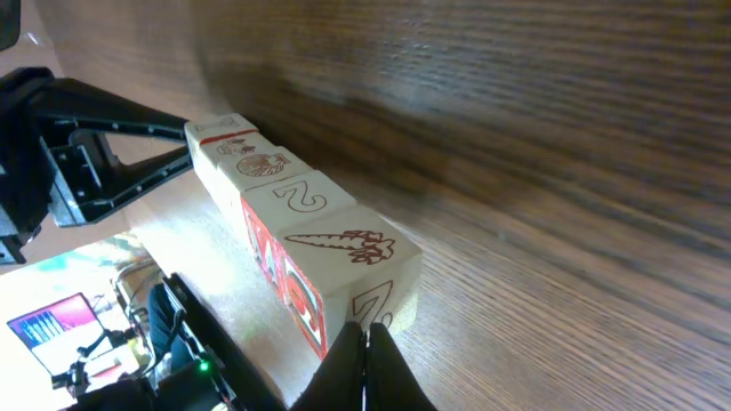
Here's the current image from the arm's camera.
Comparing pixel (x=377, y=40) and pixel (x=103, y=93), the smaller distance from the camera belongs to pixel (x=377, y=40).
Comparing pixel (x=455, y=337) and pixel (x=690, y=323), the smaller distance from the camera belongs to pixel (x=690, y=323).
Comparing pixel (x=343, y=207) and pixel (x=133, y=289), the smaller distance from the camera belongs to pixel (x=343, y=207).
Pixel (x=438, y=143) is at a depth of 113 millimetres.
